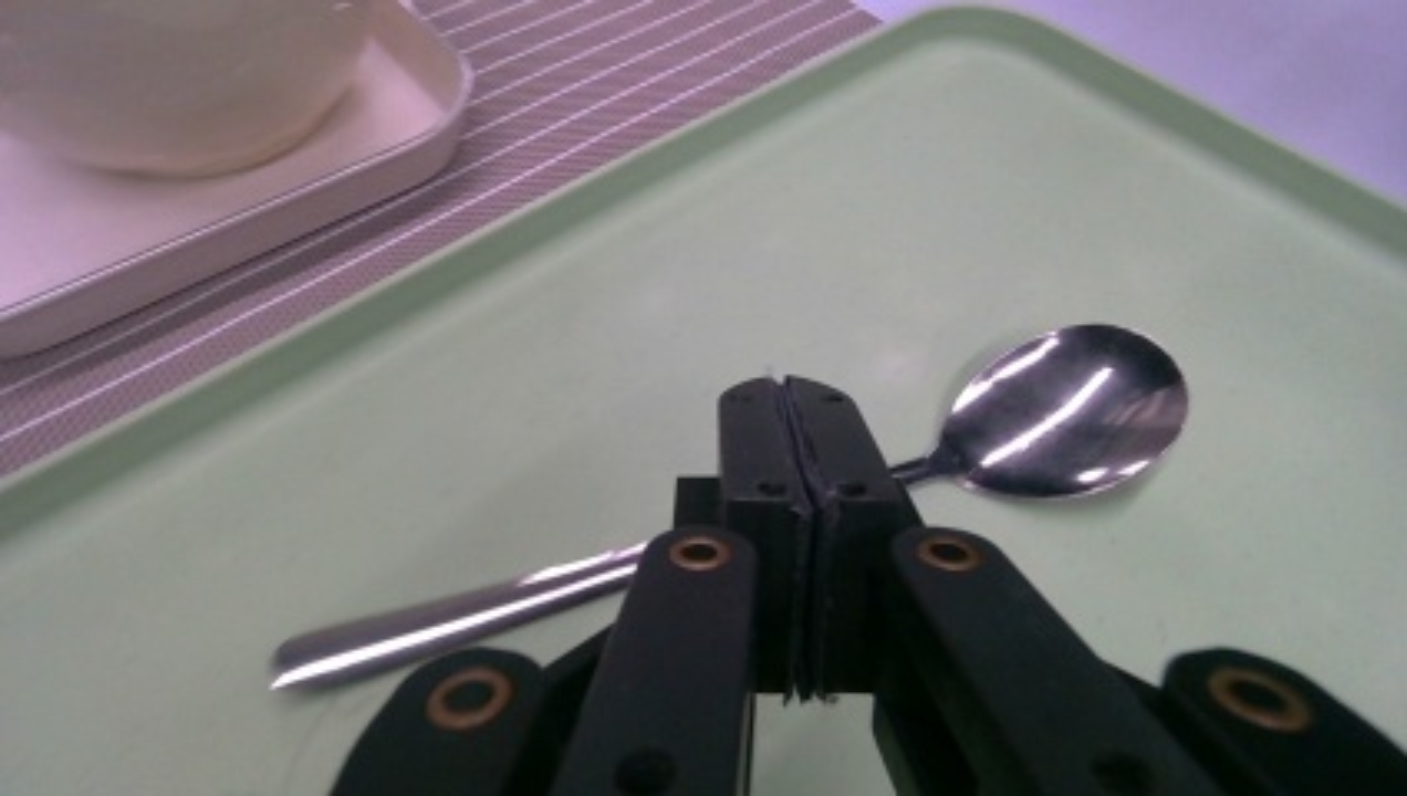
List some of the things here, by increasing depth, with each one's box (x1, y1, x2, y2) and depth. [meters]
white bowl: [0, 0, 372, 176], 0.154 m
silver metal spoon: [272, 325, 1188, 690], 0.156 m
light green tray: [0, 10, 1407, 796], 0.198 m
striped placemat: [0, 0, 876, 478], 0.226 m

